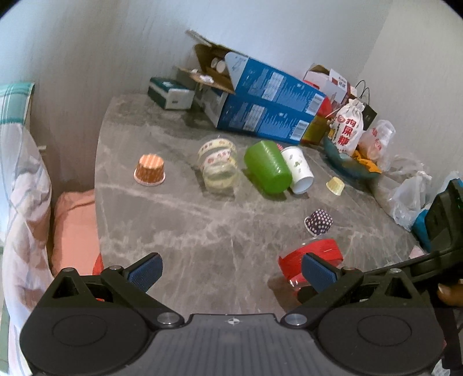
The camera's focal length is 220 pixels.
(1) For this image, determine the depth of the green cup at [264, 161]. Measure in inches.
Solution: about 14.3 inches
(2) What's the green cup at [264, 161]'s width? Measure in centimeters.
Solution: about 6.0 centimeters
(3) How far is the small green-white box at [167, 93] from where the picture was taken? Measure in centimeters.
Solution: about 49.4 centimeters
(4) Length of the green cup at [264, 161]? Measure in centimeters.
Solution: about 9.8 centimeters
